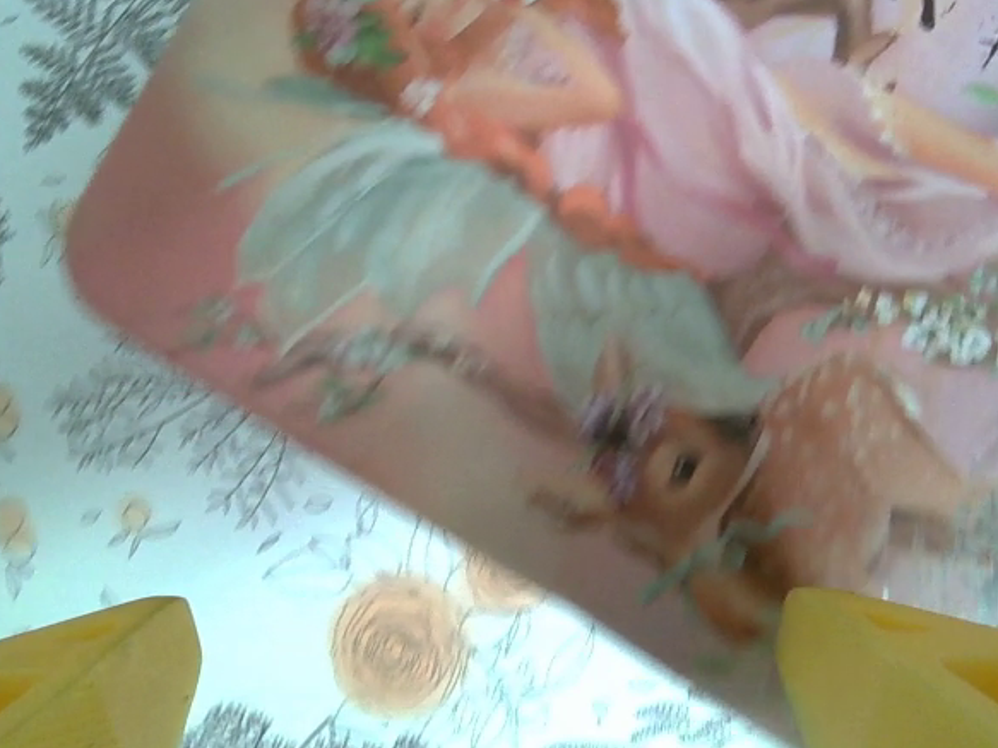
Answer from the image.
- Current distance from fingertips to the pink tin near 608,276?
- 55 mm.
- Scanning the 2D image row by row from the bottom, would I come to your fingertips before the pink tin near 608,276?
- Yes.
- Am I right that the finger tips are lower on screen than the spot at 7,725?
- No.
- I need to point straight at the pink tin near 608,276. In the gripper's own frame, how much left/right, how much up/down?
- 19 mm to the right, 41 mm up.
